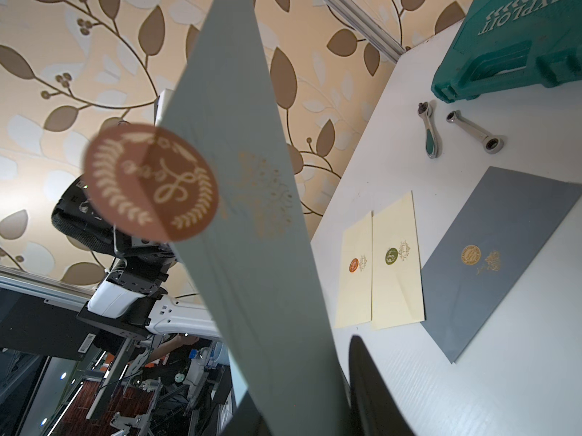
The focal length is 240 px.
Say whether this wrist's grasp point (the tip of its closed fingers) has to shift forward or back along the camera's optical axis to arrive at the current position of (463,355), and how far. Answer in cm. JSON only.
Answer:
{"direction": "forward", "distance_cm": 16.2}

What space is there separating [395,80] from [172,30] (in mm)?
602

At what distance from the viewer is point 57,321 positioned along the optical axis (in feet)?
2.443

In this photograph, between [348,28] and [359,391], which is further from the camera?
[348,28]

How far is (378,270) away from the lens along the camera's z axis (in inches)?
17.24

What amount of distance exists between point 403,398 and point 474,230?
22.2cm

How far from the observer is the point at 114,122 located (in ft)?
2.163

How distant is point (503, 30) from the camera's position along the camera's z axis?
0.300m

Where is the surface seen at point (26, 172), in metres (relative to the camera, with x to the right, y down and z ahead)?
(-0.633, -0.102, 0.652)

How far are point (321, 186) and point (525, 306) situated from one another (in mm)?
644

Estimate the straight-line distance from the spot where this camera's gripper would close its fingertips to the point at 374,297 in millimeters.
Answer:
365

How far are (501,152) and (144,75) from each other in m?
0.775

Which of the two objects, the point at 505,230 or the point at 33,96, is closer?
the point at 505,230

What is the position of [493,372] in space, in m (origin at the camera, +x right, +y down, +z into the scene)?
(0.200, 0.143, 0.226)

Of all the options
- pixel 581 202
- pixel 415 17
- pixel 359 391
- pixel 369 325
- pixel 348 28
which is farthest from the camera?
pixel 348 28

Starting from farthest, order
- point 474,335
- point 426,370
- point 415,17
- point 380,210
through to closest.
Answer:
point 415,17 > point 380,210 > point 426,370 > point 474,335

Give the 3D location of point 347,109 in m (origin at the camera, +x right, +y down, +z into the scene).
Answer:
(0.187, -0.330, 0.776)

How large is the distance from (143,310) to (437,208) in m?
0.538

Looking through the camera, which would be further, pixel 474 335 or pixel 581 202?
pixel 474 335

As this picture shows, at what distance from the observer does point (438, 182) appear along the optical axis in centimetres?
37.7

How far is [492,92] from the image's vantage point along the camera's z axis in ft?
1.116

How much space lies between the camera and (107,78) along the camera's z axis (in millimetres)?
634

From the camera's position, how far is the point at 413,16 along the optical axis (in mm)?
604

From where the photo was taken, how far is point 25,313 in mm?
725

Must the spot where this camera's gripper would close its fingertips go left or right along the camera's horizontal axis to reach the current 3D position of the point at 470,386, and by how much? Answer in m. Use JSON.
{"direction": "right", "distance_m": 0.178}

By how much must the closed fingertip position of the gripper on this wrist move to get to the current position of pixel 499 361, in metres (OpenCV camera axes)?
(0.196, 0.083, 0.129)

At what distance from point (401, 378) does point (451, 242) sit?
0.184 meters
